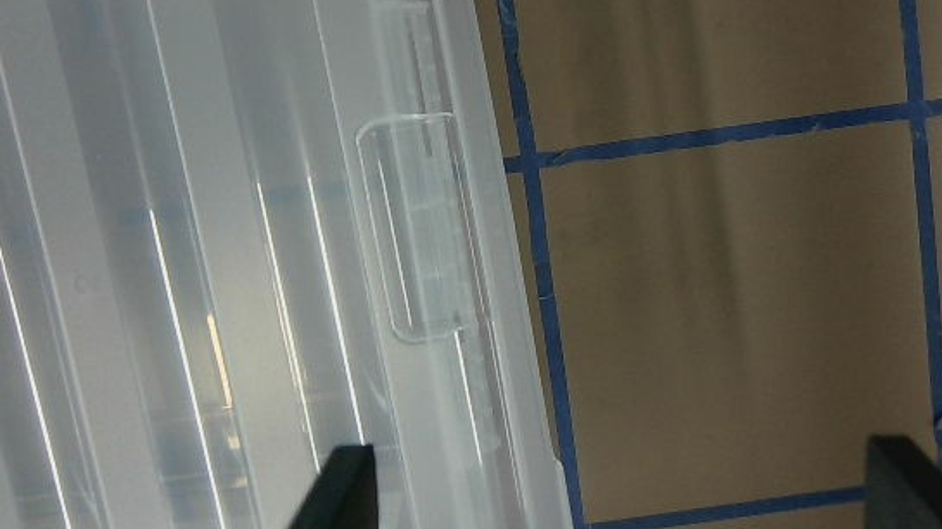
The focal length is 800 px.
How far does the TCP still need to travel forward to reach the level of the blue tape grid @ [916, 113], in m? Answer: 0.339 m from the fingertips.
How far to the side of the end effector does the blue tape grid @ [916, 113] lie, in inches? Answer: Just about 8.1 in to the right.
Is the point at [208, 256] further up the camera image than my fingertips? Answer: Yes.
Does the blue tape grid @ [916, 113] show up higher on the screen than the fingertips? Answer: Yes.
